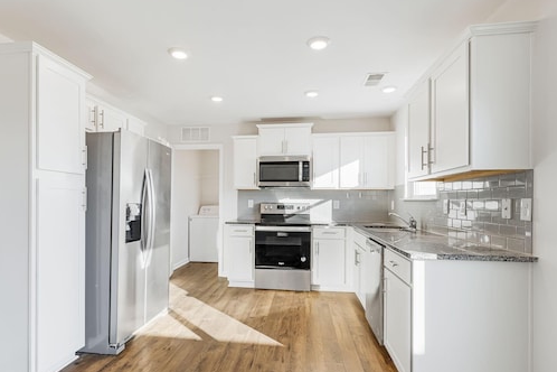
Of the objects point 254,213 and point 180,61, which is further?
point 254,213

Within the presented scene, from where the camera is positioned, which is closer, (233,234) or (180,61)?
(180,61)

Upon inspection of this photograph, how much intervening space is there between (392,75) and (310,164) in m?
1.69

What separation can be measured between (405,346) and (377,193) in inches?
120

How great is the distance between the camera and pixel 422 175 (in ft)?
8.49

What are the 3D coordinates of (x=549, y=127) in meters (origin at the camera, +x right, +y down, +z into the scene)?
(1.41, -0.30, 1.71)

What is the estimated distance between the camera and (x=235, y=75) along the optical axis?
320cm

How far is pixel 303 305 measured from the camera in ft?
12.1

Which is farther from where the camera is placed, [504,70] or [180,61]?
[180,61]

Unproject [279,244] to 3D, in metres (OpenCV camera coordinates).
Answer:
(0.00, 0.84, 4.31)

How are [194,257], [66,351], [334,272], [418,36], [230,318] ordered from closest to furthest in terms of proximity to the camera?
[66,351] < [418,36] < [230,318] < [334,272] < [194,257]

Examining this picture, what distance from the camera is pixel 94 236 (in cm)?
246

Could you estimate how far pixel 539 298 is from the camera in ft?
5.56

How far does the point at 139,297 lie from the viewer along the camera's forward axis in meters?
2.69

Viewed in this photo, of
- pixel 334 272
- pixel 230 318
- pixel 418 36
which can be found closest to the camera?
pixel 418 36

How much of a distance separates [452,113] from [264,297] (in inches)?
117

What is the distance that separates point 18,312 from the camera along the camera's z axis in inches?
72.8

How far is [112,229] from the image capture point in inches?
96.4

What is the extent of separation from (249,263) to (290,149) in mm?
1761

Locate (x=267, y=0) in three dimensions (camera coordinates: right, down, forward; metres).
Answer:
(-0.07, -1.15, 2.03)

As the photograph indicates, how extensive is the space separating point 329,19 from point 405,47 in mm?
821

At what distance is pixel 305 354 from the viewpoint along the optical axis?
245 cm

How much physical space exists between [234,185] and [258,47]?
2509 mm
